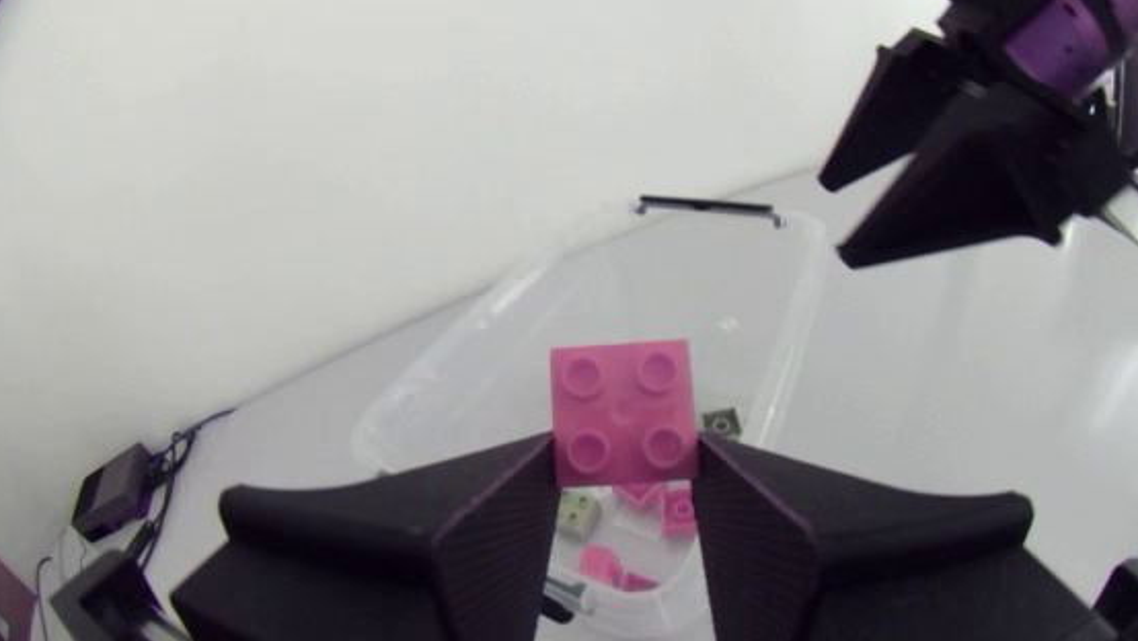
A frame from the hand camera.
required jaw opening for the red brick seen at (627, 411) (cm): 3.2
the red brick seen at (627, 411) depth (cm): 10.1
